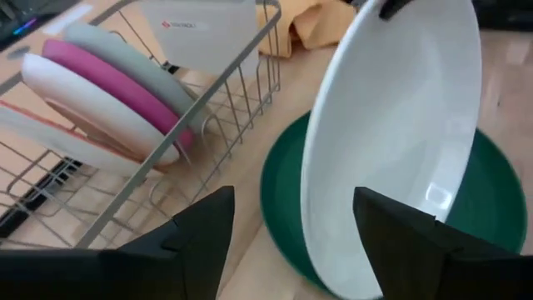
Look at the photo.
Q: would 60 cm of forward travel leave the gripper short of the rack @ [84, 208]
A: no
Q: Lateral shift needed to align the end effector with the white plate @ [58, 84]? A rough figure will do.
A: About 21 cm to the left.
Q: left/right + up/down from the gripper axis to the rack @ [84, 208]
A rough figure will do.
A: The gripper should go 28 cm to the left and 16 cm down.
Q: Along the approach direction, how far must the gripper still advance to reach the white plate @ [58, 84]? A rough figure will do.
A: Approx. 16 cm.
